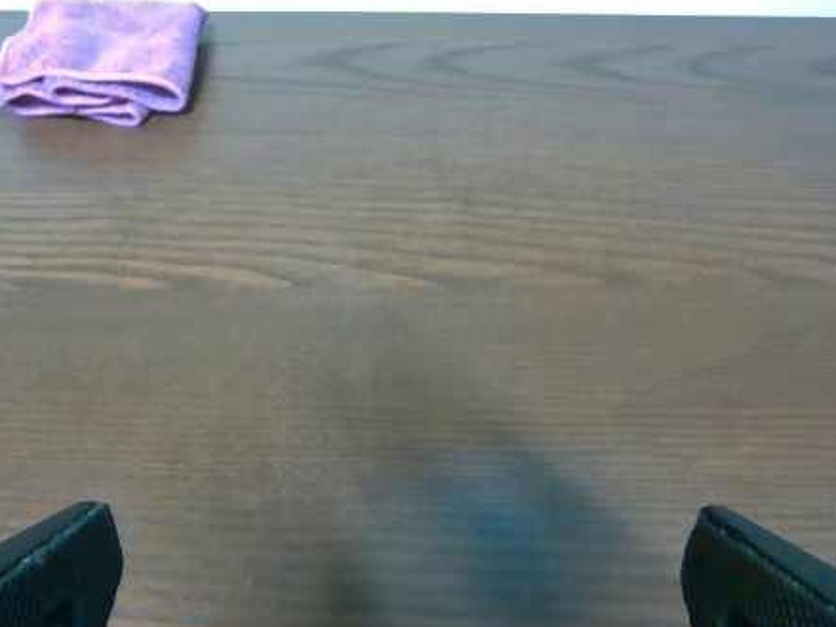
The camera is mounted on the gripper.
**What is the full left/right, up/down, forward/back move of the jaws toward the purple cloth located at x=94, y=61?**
20.0 cm to the left; 4.7 cm up; 36.5 cm forward

